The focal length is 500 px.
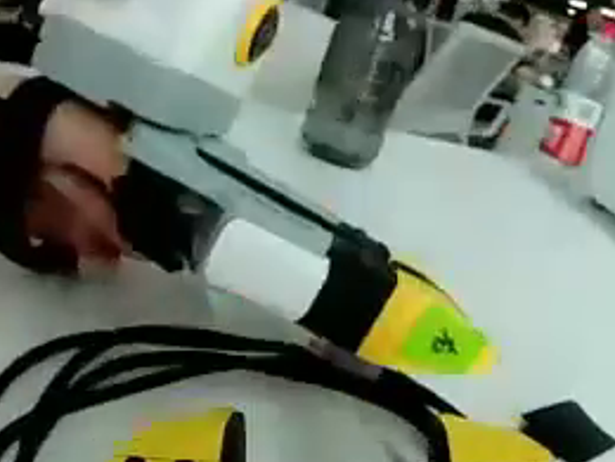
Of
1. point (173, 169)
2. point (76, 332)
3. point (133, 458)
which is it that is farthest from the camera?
point (76, 332)

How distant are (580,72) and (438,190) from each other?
11.92 inches

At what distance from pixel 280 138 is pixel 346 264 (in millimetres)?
304

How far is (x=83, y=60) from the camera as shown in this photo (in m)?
0.13

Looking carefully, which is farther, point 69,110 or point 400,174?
point 400,174

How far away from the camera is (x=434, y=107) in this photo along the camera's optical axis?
5.130ft

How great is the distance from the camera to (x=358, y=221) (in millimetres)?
324

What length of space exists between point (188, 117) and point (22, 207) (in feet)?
0.23

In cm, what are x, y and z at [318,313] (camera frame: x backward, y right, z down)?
(-14.5, 0.3, 2.4)

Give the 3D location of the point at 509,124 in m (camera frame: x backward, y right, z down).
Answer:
(-2.806, 1.223, -0.631)

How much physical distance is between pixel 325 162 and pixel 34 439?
0.33 metres

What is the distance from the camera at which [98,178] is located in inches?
6.48

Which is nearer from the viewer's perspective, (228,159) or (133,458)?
(133,458)

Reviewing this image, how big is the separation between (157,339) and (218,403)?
3.4cm

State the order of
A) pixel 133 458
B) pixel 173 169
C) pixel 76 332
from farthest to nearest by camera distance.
1. pixel 76 332
2. pixel 173 169
3. pixel 133 458

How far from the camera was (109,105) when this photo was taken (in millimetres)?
142

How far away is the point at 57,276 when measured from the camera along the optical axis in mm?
188

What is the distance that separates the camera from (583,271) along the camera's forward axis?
0.36 meters

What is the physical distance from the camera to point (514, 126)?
2.77 meters

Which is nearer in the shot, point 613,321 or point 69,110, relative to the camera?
point 69,110

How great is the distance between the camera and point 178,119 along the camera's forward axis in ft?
0.49

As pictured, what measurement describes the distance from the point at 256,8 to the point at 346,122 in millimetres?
250

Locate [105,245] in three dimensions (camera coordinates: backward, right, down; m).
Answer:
(-0.181, -0.077, 0.007)
